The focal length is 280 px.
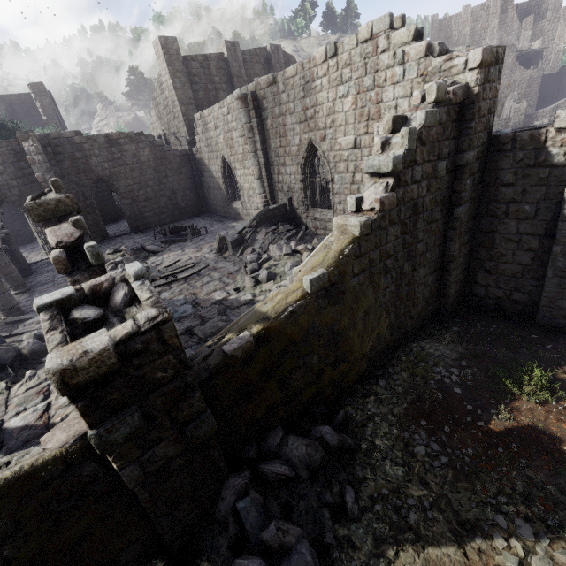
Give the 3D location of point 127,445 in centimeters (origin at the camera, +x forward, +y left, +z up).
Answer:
(380, 208, -218)

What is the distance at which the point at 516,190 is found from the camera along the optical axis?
811cm

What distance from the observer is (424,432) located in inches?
249

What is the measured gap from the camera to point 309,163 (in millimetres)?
12875

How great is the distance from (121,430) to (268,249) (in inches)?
376

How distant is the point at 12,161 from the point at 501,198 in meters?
24.0

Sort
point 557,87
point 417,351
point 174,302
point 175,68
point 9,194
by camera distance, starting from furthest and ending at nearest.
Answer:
point 557,87 > point 175,68 > point 9,194 > point 174,302 > point 417,351

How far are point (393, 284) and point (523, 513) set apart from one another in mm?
4953

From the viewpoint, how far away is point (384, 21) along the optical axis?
26.4 ft

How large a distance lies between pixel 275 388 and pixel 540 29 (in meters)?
76.4

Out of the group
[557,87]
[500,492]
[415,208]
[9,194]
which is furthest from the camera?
[557,87]

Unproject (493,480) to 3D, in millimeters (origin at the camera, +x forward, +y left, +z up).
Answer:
(5297, -3931, -3700)

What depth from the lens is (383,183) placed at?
21.3ft

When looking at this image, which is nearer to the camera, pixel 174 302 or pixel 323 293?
pixel 323 293

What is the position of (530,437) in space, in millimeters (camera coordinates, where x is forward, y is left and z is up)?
(5934, -5183, -3236)

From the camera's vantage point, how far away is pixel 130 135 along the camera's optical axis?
1941 centimetres

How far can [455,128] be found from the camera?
7.35 metres

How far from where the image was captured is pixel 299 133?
485 inches

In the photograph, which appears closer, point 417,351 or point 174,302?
point 417,351

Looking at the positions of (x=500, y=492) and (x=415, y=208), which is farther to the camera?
(x=415, y=208)

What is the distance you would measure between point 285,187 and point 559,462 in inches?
528

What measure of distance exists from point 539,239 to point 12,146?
25.3 meters

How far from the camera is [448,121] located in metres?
7.08
